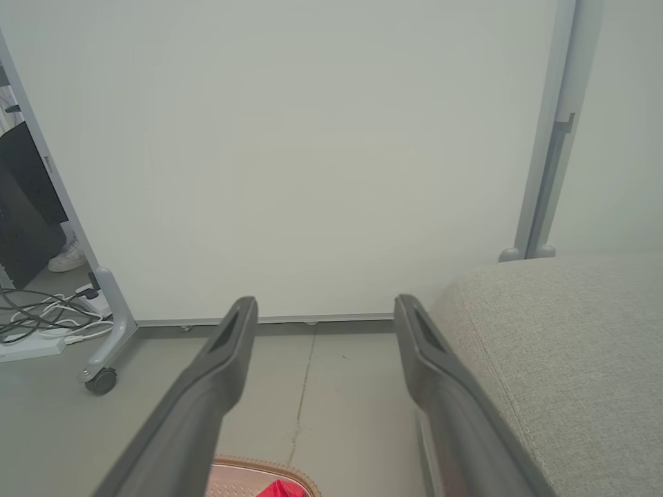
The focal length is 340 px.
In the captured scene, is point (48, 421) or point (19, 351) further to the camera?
point (19, 351)

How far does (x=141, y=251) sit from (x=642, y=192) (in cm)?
105.5

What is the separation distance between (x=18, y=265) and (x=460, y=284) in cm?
157.7

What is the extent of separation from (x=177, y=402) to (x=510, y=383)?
0.306 m

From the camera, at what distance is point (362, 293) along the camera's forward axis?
806mm

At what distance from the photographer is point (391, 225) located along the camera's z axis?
724 millimetres

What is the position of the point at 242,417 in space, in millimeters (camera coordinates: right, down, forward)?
(-175, 334, 666)

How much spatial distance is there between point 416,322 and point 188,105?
0.663m

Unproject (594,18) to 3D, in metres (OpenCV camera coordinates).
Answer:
(0.423, -0.370, 0.546)

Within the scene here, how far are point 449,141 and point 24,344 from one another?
120.6 cm

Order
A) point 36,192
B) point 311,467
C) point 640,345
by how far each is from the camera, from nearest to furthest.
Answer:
1. point 640,345
2. point 311,467
3. point 36,192

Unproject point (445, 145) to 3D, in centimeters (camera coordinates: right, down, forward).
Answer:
(21.3, -19.2, 64.6)

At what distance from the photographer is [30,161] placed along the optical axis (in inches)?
47.02

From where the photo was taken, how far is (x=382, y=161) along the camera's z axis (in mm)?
662

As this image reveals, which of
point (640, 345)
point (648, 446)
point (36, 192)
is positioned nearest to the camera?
point (648, 446)

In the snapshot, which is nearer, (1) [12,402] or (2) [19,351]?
(1) [12,402]

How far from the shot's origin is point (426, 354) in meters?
0.085

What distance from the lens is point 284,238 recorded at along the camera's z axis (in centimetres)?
74.6

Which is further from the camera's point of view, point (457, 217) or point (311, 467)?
point (457, 217)

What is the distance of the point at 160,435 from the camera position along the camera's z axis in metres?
0.061

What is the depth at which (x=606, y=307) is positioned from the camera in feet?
1.117

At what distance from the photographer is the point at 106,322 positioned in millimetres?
1007
